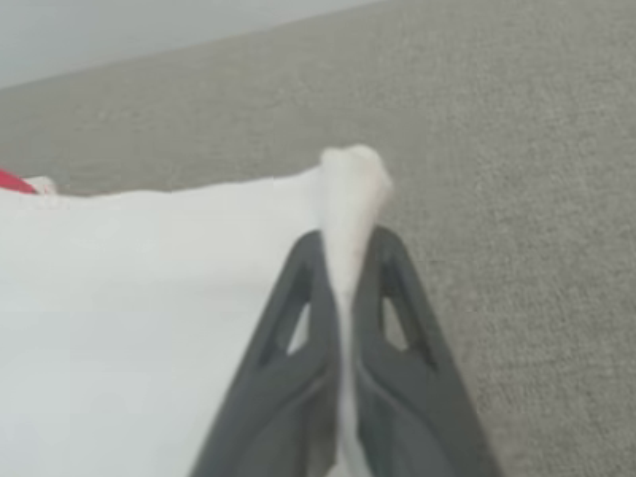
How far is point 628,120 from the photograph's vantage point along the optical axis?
0.750 feet

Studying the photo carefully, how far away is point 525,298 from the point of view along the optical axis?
18.6 cm

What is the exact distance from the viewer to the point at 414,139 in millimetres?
252

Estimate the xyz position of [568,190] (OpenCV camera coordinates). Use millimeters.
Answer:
(71, -14, 212)

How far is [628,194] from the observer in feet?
0.665

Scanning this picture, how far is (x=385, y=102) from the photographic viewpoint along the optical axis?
277mm

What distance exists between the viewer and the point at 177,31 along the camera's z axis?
0.567 metres

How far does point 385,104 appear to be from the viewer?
0.910 feet

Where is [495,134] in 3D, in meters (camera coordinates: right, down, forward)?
(0.057, -0.033, 0.243)

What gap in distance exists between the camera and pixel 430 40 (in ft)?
1.023

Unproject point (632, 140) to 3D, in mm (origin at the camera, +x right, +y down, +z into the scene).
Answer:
(93, -29, 221)

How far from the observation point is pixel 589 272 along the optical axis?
0.609ft
